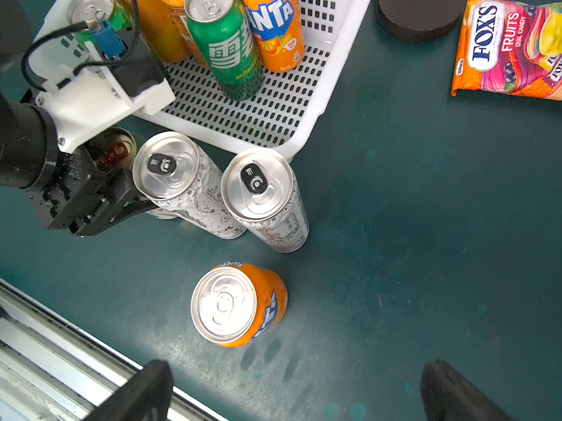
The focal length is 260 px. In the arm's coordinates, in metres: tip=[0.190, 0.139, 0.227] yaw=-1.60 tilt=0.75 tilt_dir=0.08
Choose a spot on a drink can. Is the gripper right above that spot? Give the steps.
Drink can: pixel (240, 295)
Going straight down, the gripper lands at: (311, 331)
Error right in the picture: about -0.052 m
Error up in the picture: about 0.031 m
Picture right, in the arm's axes = (cos(yaw), sin(yaw)) = (cos(-1.60), sin(-1.60)) = (-0.029, -1.000)
Picture up, in the arm's axes = (-sin(yaw), cos(yaw)) = (1.000, -0.029)
Move = error right * picture right + error up * picture up = -0.052 * (-0.029, -1.000) + 0.031 * (1.000, -0.029) = (0.033, 0.051) m
Target = tip + move = (0.190, 0.139) + (0.033, 0.051) = (0.223, 0.190) m
Length of the move = sqrt(0.033^2 + 0.051^2) = 0.061 m
Lined up (within 0.02 m)? 0.061 >= 0.02, so no
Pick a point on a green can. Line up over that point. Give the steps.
Green can: pixel (217, 21)
Going straight down, the gripper lands at: (311, 331)
Error right in the picture: about -0.090 m
Error up in the picture: about 0.289 m
Picture right, in the arm's axes = (cos(yaw), sin(yaw)) = (cos(-1.60), sin(-1.60)) = (-0.029, -1.000)
Picture up, in the arm's axes = (-sin(yaw), cos(yaw)) = (1.000, -0.029)
Move = error right * picture right + error up * picture up = -0.090 * (-0.029, -1.000) + 0.289 * (1.000, -0.029) = (0.292, 0.082) m
Target = tip + move = (0.190, 0.139) + (0.292, 0.082) = (0.482, 0.221) m
Length of the move = sqrt(0.292^2 + 0.082^2) = 0.303 m
Lined up to begin with (within 0.02 m)? 0.303 >= 0.02, so no
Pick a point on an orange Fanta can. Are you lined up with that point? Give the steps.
Orange Fanta can: pixel (274, 16)
Going straight down, the gripper lands at: (311, 331)
Error right in the picture: about -0.035 m
Error up in the picture: about 0.317 m
Picture right, in the arm's axes = (cos(yaw), sin(yaw)) = (cos(-1.60), sin(-1.60)) = (-0.029, -1.000)
Picture up, in the arm's axes = (-sin(yaw), cos(yaw)) = (1.000, -0.029)
Move = error right * picture right + error up * picture up = -0.035 * (-0.029, -1.000) + 0.317 * (1.000, -0.029) = (0.318, 0.026) m
Target = tip + move = (0.190, 0.139) + (0.318, 0.026) = (0.508, 0.165) m
Length of the move = sqrt(0.318^2 + 0.026^2) = 0.319 m
Lined up (within 0.02 m)? 0.319 >= 0.02, so no
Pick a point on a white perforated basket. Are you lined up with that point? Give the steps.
White perforated basket: pixel (272, 120)
Going straight down, the gripper lands at: (311, 331)
Error right in the picture: about -0.053 m
Error up in the picture: about 0.263 m
Picture right, in the arm's axes = (cos(yaw), sin(yaw)) = (cos(-1.60), sin(-1.60)) = (-0.029, -1.000)
Picture up, in the arm's axes = (-sin(yaw), cos(yaw)) = (1.000, -0.029)
Move = error right * picture right + error up * picture up = -0.053 * (-0.029, -1.000) + 0.263 * (1.000, -0.029) = (0.265, 0.045) m
Target = tip + move = (0.190, 0.139) + (0.265, 0.045) = (0.455, 0.184) m
Length of the move = sqrt(0.265^2 + 0.045^2) = 0.269 m
Lined up (within 0.02 m)? 0.269 >= 0.02, so no
